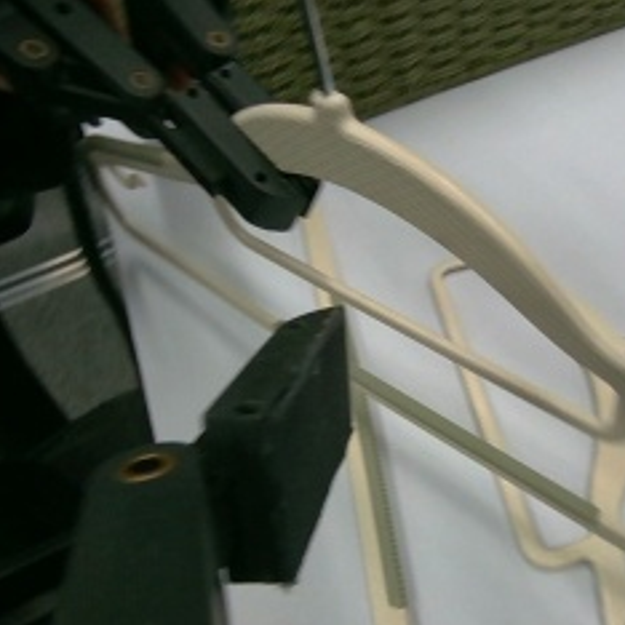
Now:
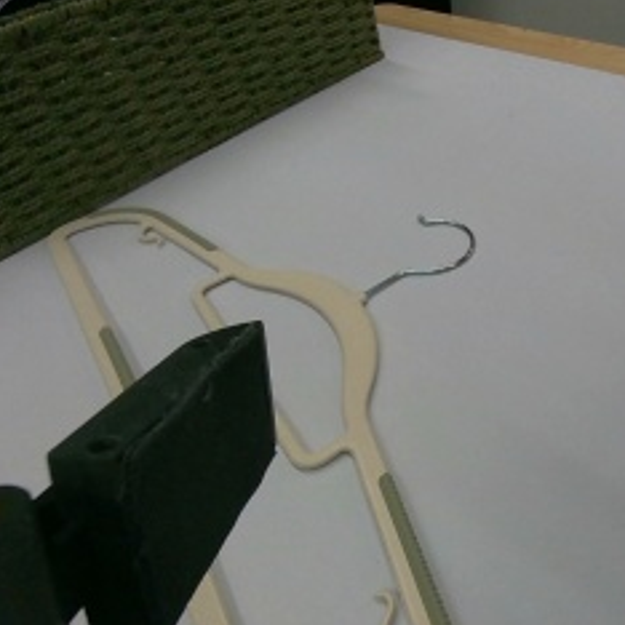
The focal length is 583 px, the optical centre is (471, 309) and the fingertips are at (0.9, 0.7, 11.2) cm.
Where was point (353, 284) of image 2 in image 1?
[618, 323]
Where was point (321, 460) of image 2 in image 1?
[557, 563]
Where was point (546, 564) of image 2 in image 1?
out of view
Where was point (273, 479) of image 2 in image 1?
[498, 563]
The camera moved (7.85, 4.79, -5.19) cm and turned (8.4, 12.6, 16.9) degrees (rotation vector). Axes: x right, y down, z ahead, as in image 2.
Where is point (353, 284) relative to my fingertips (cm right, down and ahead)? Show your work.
Match in image 1: (618, 323)
Lens distortion: small
Corrected for the turn = (618, 323) rotated by (-8.4, -12.6, -16.9) degrees = (499, 383)
Parallax in x = 499 − 353 = 146 px
Pixels from centre = 499 − 471 = 28 px
Depth = (focal length × move right − pixels from centre × move ahead) / parallax = (583 × 7.85 − 28 × (-5.19)) / 146 = (4576.55 − (-145.32)) / 146 = 4721.87 / 146 = 32.3 cm
Right of the camera = (x − centre x) × depth / focal length = (353 − 471) × 32.3 / 583 = -6.5 cm
Down from the camera = (y − centre y) × depth / focal length = (284 − 309) × 32.3 / 583 = -1.4 cm
Offset = (right, down, depth) − fingertips = (-6.5, -1.4, 32.3) − (0.9, 0.7, 11.2) = (-7.4, -2.1, 21.1) cm
If I closed now, would that point be between the fingertips? no
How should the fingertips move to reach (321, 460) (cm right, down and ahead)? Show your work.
Match in image 1: (557, 563)
Lens distortion: small
Corrected for the turn = (557, 563) rotated by (-8.4, -12.6, -16.9) degrees = (518, 644)
Parallax in x = 518 − 321 = 197 px
Pixels from centre = 518 − 471 = 47 px
Depth = (focal length × move right − pixels from centre × move ahead) / parallax = (583 × 7.85 − 47 × (-5.19)) / 197 = (4576.55 − (-243.93)) / 197 = 4820.48 / 197 = 24.5 cm
Right of the camera = (x − centre x) × depth / focal length = (321 − 471) × 24.5 / 583 = -6.3 cm
Down from the camera = (y − centre y) × depth / focal length = (460 − 309) × 24.5 / 583 = 6.3 cm
Offset = (right, down, depth) − fingertips = (-6.3, 6.3, 24.5) − (0.9, 0.7, 11.2) = (-7.2, 5.6, 13.3) cm
If I closed now, would that point be between the fingertips? no
